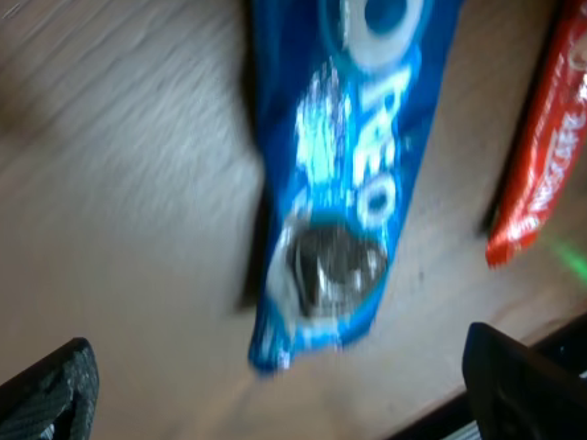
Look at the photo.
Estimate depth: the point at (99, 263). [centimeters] Approx. 14.3 cm.
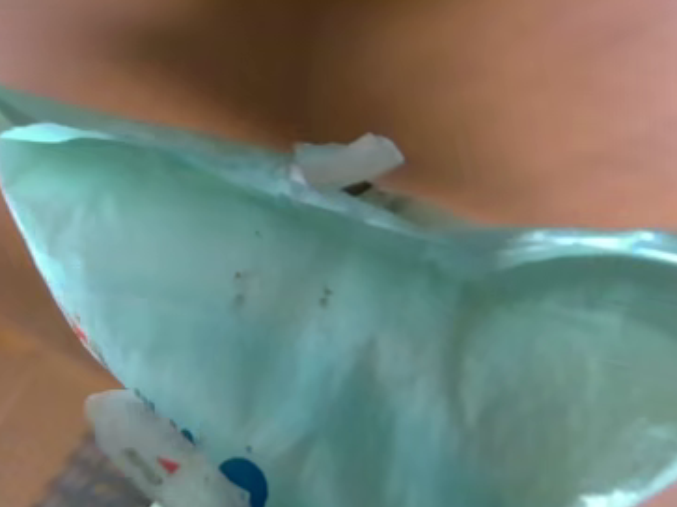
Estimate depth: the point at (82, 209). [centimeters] Approx. 11.2 cm.
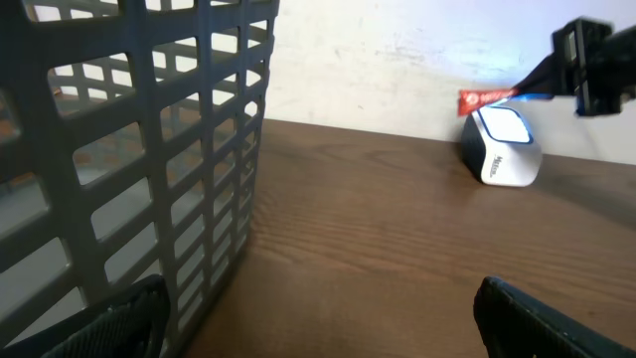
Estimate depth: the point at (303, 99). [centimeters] Approx. 60.2 cm.
